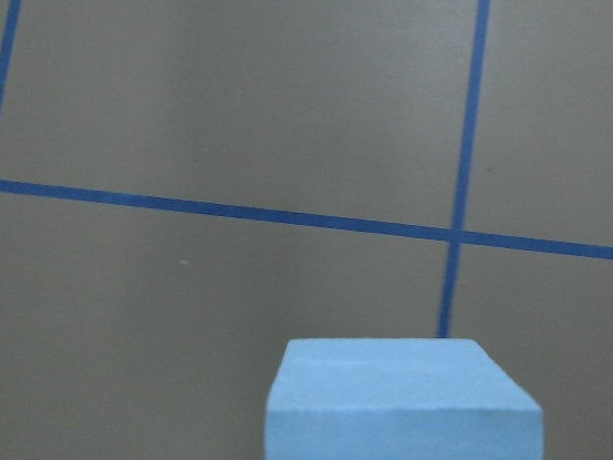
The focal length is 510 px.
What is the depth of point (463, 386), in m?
0.116
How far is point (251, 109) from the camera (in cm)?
42.1
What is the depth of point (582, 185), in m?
0.414
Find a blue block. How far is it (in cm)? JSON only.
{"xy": [359, 398], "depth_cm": 10.8}
